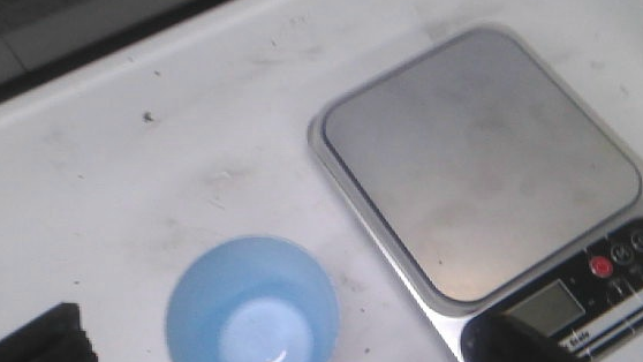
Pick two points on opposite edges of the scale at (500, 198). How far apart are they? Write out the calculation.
True span ≈ 19.1 cm
Edges: (411, 61), (613, 351)
Span in the image = √((613 − 411)² + (351 − 61)²) = 353 px
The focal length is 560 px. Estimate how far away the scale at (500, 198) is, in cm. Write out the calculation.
Depth = focal length × true span / span in the image = 560 × 19.1 / 353 = 30.3 cm
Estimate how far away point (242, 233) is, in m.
0.342
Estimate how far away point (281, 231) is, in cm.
34.1
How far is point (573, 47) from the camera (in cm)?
38.5
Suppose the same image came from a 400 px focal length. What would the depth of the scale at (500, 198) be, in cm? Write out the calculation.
Depth = focal length × true span / span in the image = 400 × 19.1 / 353 = 21.6 cm
